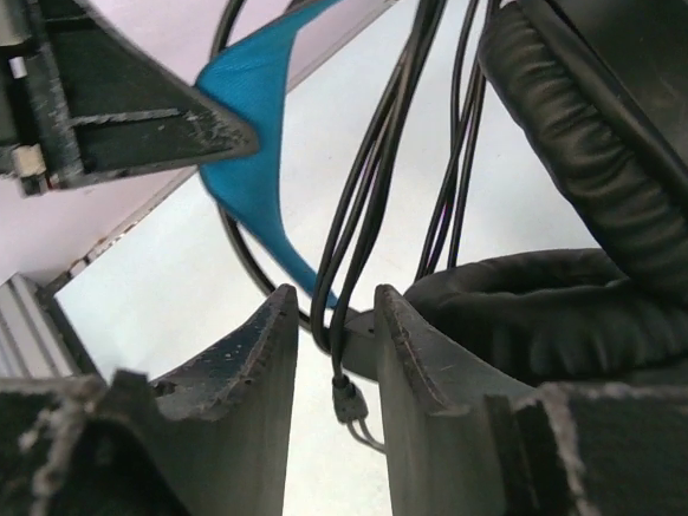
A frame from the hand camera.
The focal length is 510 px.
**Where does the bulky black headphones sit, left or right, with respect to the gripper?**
right

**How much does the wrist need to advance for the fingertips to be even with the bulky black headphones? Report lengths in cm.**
2.2

